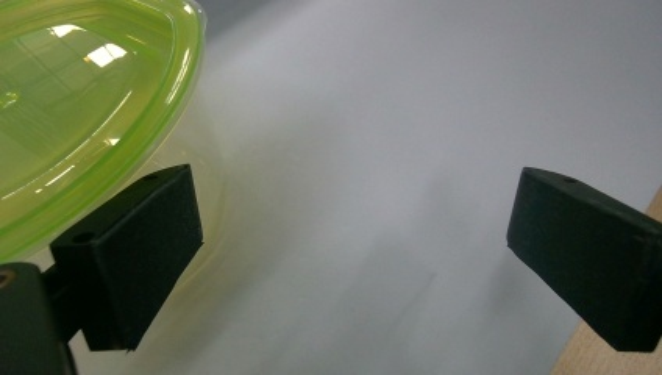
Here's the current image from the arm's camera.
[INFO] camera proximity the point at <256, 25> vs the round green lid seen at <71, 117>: the round green lid seen at <71, 117>
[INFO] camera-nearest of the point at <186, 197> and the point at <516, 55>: the point at <186, 197>
